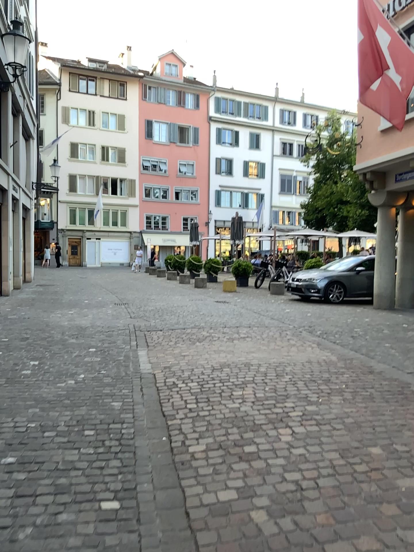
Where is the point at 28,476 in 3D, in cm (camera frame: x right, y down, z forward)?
(-105, 122, 270)

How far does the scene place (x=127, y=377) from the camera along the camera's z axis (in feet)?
15.8

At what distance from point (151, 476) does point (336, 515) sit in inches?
42.6

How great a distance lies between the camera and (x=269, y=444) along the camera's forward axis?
314 cm

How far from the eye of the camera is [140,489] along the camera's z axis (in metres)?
2.59

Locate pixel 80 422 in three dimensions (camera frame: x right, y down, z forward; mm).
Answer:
(-984, 1189, 3572)

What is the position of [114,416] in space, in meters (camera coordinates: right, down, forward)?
(-0.75, 1.19, 3.73)

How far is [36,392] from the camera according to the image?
4254 millimetres

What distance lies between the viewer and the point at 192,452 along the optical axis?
305cm

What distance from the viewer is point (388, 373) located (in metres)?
4.94

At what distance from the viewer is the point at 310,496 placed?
2469 millimetres

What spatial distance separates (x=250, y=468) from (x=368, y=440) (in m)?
0.95

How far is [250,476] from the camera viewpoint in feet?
8.87

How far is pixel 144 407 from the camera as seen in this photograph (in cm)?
395
